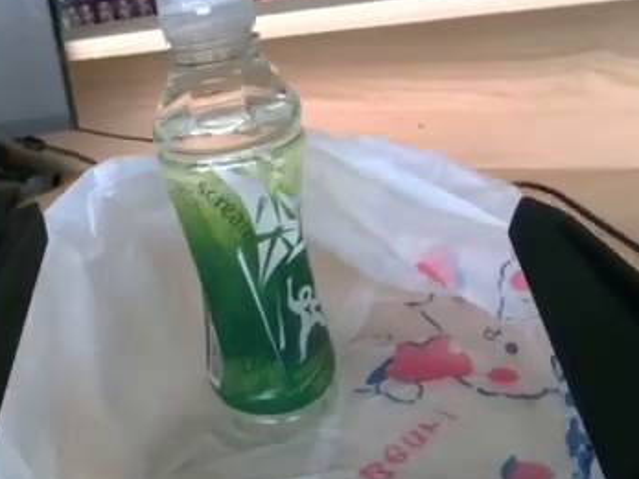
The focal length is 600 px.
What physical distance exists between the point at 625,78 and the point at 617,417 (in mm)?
513

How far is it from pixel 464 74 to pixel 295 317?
35.9cm

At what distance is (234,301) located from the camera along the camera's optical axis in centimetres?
27.6

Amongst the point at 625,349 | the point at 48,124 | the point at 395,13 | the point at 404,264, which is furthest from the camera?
the point at 48,124

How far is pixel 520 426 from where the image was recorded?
31.0 centimetres

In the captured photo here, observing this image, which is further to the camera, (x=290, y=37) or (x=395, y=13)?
(x=290, y=37)

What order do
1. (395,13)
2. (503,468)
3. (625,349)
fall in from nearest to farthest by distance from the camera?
1. (625,349)
2. (503,468)
3. (395,13)

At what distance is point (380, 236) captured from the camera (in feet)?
1.118

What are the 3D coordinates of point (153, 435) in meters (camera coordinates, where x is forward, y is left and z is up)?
(0.296, 0.085, -0.100)

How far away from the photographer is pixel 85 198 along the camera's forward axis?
272 mm

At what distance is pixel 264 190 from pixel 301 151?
2.6cm

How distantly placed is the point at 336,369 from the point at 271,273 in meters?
0.087

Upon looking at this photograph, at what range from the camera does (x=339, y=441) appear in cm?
31.0

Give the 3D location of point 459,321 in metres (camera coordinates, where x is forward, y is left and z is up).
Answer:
(0.379, -0.084, -0.050)

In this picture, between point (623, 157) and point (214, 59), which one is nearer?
point (214, 59)

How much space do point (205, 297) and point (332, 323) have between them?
11.1cm

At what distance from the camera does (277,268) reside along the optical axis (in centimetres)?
27.6

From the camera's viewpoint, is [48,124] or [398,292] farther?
[48,124]

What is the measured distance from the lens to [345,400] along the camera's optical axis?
1.102 feet

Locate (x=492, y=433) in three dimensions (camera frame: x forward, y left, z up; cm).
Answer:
(30.9, -8.4, -9.7)

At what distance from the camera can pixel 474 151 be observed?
0.596m

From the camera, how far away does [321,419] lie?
322 millimetres

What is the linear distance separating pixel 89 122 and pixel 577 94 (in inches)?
20.41
